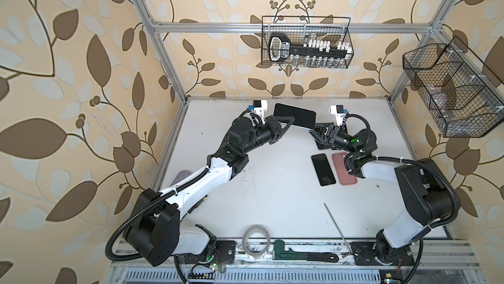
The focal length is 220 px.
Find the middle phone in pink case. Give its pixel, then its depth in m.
(325, 175), 0.933 m
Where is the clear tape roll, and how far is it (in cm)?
(257, 255), 72.7 cm
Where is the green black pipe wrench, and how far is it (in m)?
(279, 253), 0.739 m
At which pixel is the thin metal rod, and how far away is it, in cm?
(349, 250), 75.4 cm
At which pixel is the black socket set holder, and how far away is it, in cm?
(280, 49), 85.2 cm
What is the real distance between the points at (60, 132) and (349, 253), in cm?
93.3
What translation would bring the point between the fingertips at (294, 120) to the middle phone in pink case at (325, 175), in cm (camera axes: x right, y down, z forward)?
14.9, 23.7, 20.3
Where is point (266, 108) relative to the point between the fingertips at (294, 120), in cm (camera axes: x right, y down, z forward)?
-9.4, -3.9, -1.1
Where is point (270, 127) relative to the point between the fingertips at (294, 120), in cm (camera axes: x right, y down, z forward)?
-8.0, 2.3, -6.7
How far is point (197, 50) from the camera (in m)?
1.046
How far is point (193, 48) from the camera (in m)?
1.031
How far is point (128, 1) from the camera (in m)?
0.831
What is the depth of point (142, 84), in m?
0.916
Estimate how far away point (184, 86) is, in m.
1.212
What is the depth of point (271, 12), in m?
0.902
